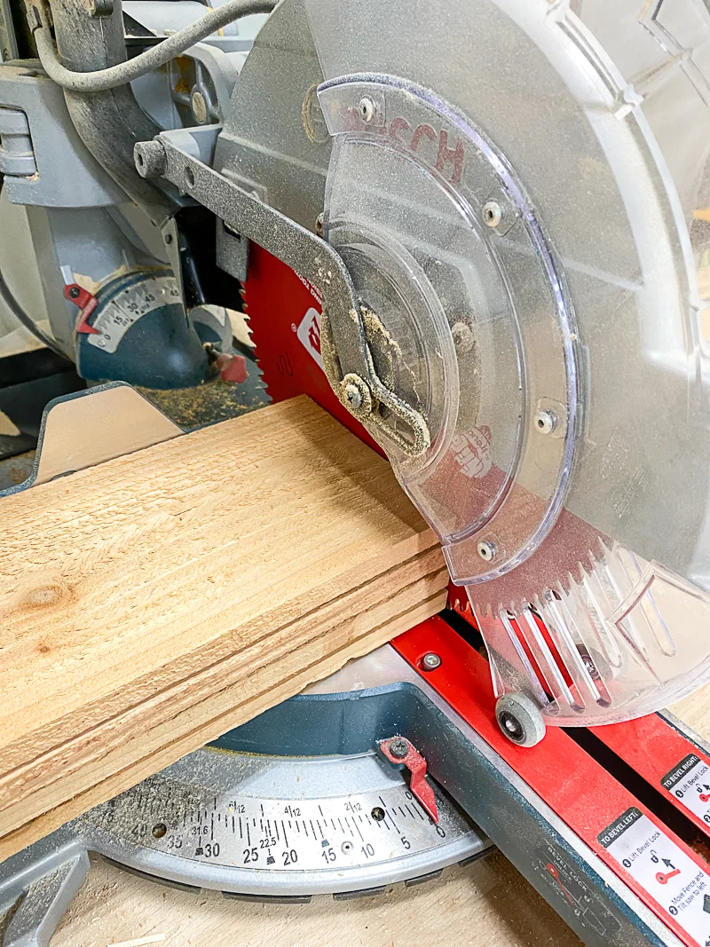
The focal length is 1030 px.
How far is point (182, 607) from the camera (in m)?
0.494
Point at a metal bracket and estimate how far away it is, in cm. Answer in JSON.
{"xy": [303, 258], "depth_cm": 51.6}
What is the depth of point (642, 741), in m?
0.546
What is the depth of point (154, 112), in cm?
64.4
